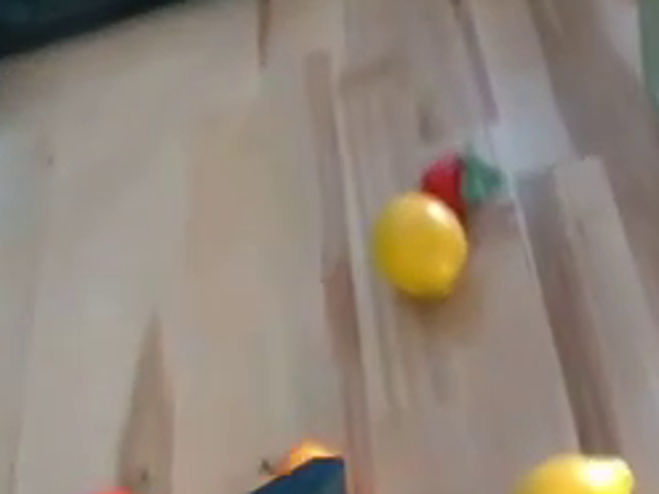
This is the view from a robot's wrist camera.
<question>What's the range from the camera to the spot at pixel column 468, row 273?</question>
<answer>It's about 16.0 in away.</answer>
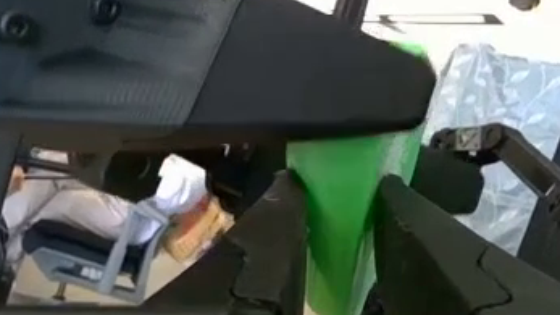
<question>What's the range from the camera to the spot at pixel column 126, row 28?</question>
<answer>It's about 3.9 in away.</answer>
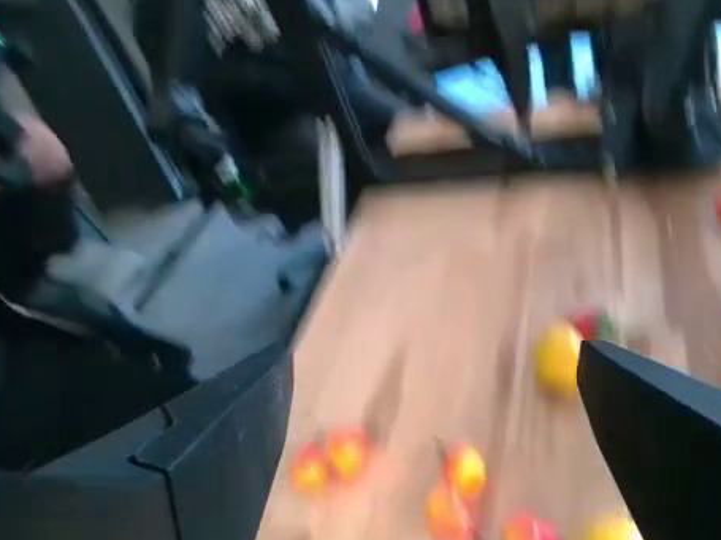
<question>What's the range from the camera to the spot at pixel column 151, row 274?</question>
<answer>It's about 82.8 in away.</answer>
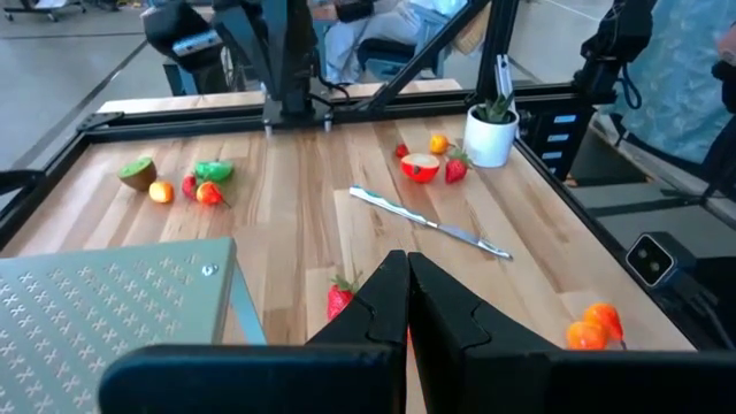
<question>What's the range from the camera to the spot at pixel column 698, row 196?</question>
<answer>It's about 75.8 in away.</answer>
